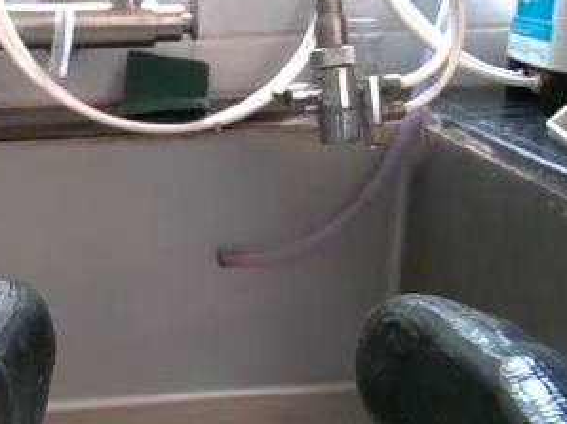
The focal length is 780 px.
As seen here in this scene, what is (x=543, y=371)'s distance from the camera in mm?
75

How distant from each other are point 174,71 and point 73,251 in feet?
0.499

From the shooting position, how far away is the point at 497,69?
1.789ft

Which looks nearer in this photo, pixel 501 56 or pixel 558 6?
pixel 558 6

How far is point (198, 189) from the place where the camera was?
54.7 centimetres

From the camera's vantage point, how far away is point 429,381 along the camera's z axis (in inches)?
3.47

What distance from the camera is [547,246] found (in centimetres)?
40.5

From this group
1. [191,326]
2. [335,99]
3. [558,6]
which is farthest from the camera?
[191,326]

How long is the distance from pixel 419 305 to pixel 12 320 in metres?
0.050

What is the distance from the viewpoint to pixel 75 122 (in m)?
0.522

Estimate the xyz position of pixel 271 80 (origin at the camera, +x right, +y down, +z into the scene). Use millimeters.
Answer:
(-12, -100, 597)

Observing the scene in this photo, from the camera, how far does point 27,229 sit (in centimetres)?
52.7

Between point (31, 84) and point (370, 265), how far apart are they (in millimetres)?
286

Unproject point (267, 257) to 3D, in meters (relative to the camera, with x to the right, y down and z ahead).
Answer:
(-0.014, 0.033, 0.573)

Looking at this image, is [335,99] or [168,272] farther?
[168,272]

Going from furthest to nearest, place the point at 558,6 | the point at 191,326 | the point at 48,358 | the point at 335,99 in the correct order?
the point at 191,326 > the point at 558,6 > the point at 335,99 > the point at 48,358

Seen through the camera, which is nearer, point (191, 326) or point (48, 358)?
point (48, 358)

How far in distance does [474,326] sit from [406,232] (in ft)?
1.622

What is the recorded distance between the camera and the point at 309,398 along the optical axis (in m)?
0.610

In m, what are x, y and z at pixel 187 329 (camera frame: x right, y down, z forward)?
(-0.074, 0.089, 0.580)

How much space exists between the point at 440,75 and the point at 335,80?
0.074 meters

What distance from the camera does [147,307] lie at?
1.858 feet

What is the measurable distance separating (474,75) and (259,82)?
15.3cm
